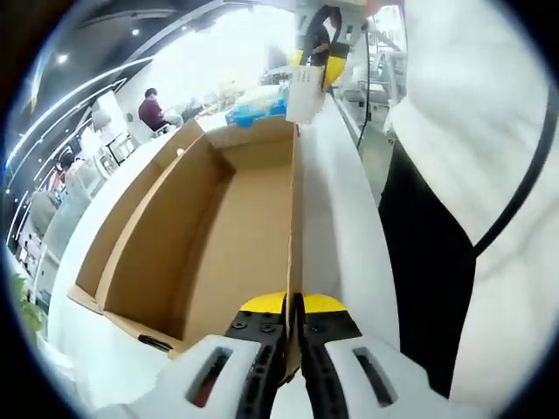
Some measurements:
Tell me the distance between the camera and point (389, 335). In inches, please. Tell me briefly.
4.8 in or so.
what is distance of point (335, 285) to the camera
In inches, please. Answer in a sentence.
I'd estimate 6.6 in.
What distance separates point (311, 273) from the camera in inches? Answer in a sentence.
I'd say 7.1 in.
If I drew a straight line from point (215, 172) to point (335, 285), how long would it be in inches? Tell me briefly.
10.2 in or so.
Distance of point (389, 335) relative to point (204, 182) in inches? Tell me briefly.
About 12.3 in.
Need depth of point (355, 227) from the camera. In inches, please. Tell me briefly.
8.2 in from the camera.
